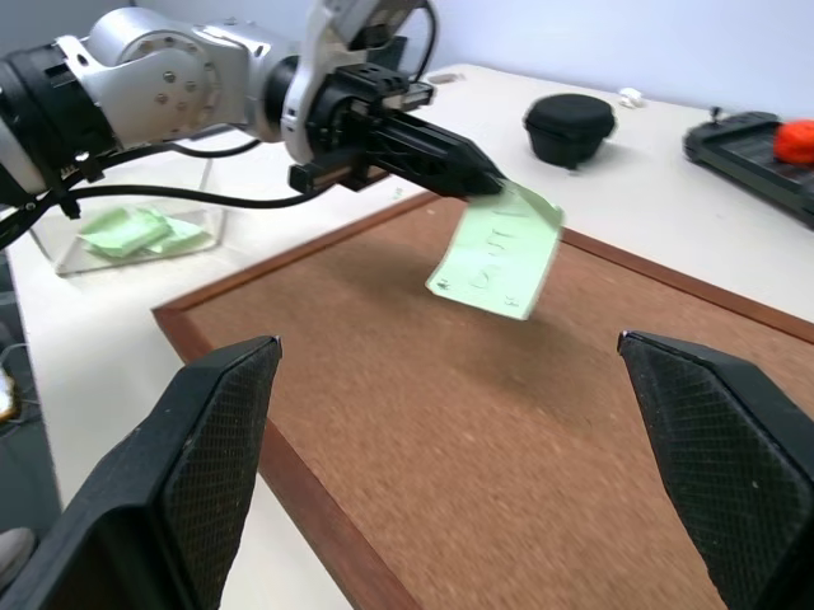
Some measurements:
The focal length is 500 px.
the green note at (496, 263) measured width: 53 mm
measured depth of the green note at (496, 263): 249 mm
